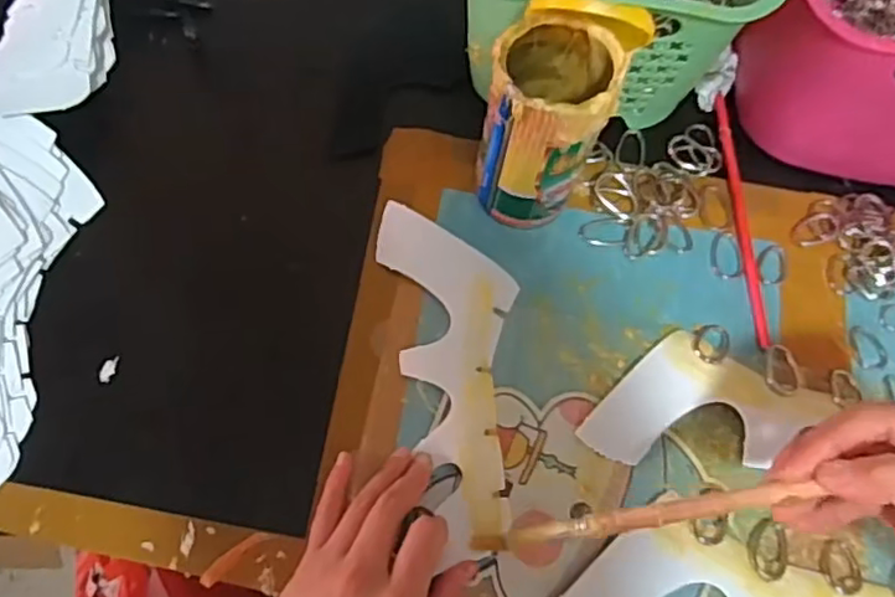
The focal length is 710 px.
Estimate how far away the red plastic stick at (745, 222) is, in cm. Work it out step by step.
Edge pixels: (718, 95), (765, 352)
True span ~ 17.2 cm
Apparent span = sqrt((765 - 718)**2 + (352 - 95)**2) = 261 px
Distance = focal length * true span / apparent span = 710 * 17.2 / 261 = 46.8 cm
